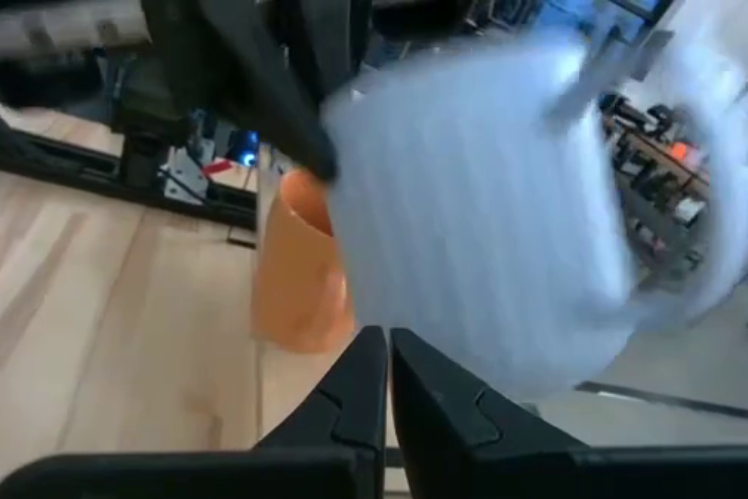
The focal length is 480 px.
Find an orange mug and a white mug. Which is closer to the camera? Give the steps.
Orange mug: at (302, 313), depth ≈ 29.6 cm
White mug: at (474, 205), depth ≈ 11.6 cm
Depths: 11.6 < 29.6
Closer: white mug
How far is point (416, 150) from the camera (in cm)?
11.8
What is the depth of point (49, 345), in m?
0.41
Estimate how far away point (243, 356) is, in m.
0.49
